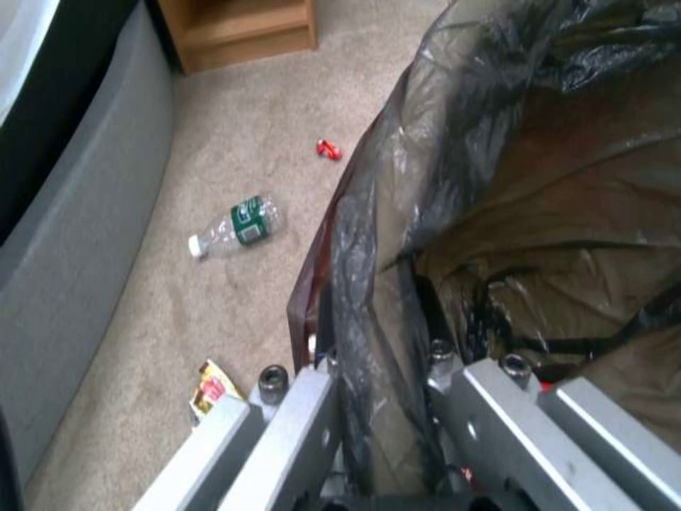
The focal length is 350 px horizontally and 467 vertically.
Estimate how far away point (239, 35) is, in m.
1.036
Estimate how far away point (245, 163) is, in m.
0.844
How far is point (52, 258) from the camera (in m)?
0.531
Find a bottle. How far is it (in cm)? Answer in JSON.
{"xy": [254, 218], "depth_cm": 68.6}
